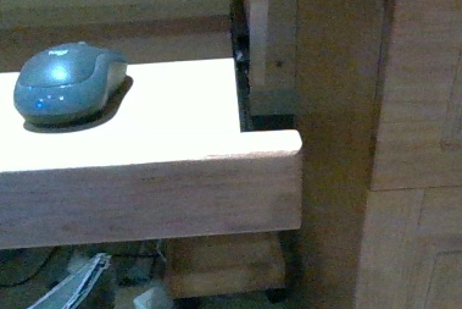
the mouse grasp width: 6 centimeters
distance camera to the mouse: 27 centimeters
